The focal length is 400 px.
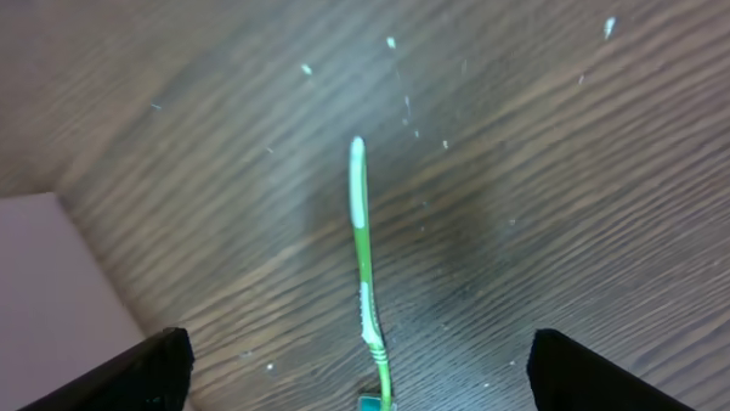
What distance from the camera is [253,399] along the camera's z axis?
0.811 feet

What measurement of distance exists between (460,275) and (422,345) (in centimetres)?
4.9

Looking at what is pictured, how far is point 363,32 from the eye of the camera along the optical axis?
0.214m

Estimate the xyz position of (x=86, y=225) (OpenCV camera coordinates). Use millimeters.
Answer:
(-172, 12, 236)

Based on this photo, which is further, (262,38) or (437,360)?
(437,360)

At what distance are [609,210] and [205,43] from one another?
0.244 m

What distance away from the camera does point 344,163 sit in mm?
224

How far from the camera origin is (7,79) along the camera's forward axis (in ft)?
0.743

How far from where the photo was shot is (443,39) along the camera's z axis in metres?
0.212

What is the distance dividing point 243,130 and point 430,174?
10.9 centimetres

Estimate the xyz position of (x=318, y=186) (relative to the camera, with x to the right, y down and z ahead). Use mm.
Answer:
(-27, -11, 226)

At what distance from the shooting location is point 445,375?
0.238m

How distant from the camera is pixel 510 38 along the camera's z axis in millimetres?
211

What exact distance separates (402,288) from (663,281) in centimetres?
14.6

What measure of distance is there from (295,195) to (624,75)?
0.620 feet

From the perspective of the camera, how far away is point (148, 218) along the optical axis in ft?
0.768

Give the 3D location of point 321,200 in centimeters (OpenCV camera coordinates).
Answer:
(-2.5, -0.3, 22.7)

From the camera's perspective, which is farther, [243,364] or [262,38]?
[243,364]

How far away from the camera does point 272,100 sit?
0.725ft

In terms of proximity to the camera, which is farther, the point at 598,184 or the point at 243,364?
the point at 243,364

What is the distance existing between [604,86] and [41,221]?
319 millimetres
